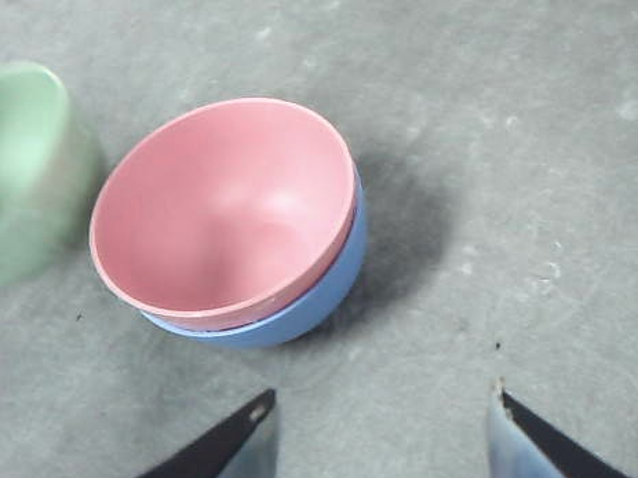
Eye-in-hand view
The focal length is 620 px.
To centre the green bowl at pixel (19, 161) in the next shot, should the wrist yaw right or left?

left

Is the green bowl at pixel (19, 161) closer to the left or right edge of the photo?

left

